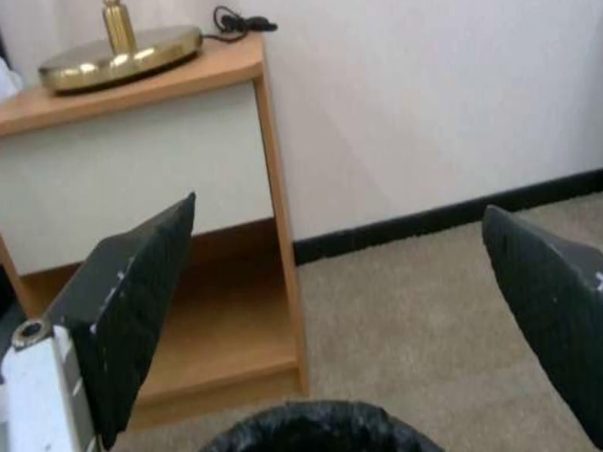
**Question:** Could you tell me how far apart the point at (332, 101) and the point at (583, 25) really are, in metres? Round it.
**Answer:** about 0.56 metres

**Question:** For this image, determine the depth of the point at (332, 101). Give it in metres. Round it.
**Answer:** about 0.82 metres

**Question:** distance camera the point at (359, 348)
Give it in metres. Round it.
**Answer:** about 0.73 metres

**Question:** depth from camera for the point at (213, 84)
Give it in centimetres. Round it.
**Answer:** about 45 centimetres

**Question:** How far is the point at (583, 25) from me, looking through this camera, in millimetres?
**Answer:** about 801 millimetres

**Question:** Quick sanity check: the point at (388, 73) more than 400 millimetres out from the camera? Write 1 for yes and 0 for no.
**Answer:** 1

